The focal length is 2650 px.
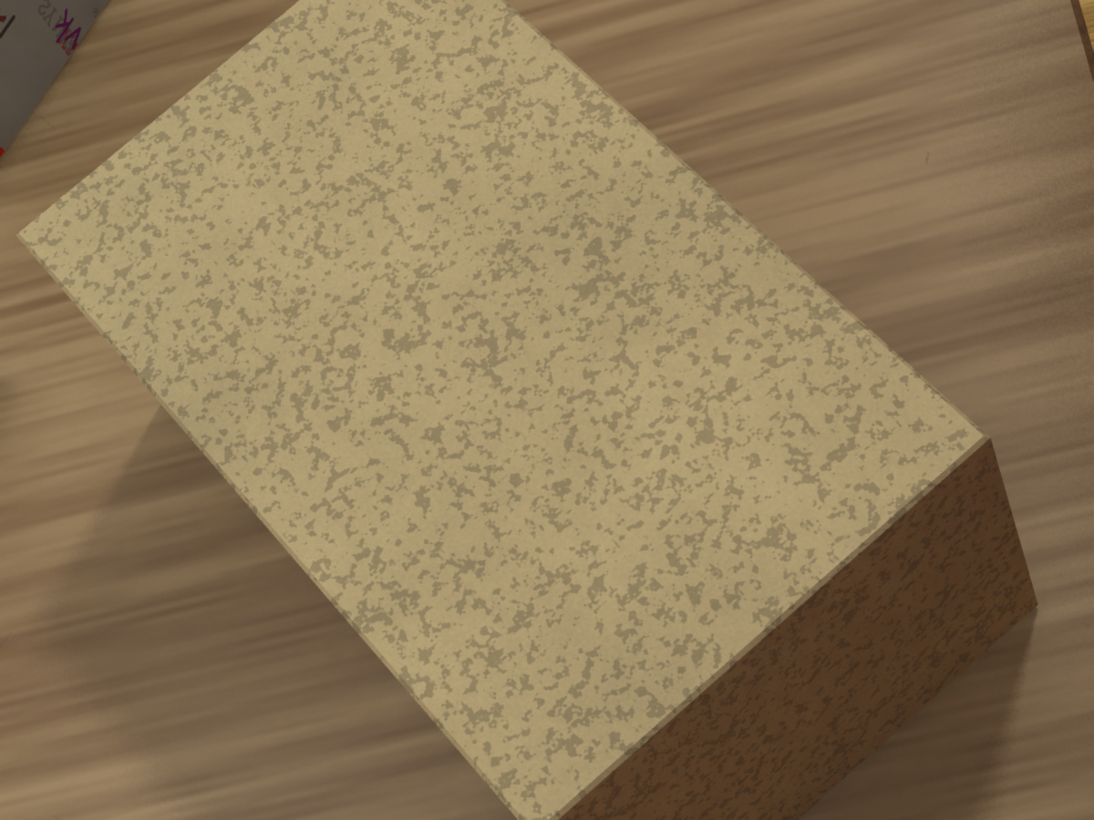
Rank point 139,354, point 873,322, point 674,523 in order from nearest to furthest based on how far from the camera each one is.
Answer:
1. point 674,523
2. point 139,354
3. point 873,322

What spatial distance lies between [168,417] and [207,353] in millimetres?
94

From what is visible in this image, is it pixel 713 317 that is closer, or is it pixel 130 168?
pixel 713 317

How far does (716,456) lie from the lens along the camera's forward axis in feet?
1.58

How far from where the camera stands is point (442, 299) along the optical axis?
0.51 metres

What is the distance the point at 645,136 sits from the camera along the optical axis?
517mm

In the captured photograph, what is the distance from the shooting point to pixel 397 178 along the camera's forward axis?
1.735 feet

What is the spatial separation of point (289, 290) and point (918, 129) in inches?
6.15

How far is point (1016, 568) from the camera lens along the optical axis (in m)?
0.51

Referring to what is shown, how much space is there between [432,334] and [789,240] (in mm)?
113

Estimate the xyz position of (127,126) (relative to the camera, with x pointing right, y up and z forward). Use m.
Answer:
(-0.104, 0.070, 0.656)

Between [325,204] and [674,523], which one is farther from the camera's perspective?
[325,204]

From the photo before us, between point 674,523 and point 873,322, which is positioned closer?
point 674,523

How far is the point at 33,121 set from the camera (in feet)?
2.18

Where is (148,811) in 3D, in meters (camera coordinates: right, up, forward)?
(-0.086, -0.086, 0.568)

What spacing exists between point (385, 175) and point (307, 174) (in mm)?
17

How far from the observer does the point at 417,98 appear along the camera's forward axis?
0.54 metres

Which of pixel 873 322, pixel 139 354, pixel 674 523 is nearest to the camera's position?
pixel 674 523

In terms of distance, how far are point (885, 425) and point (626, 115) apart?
8.9cm

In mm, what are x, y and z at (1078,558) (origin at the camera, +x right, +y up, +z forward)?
(108, -30, 536)

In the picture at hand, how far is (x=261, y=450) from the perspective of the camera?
508mm

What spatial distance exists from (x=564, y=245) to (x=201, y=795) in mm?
149

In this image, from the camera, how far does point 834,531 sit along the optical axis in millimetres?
467
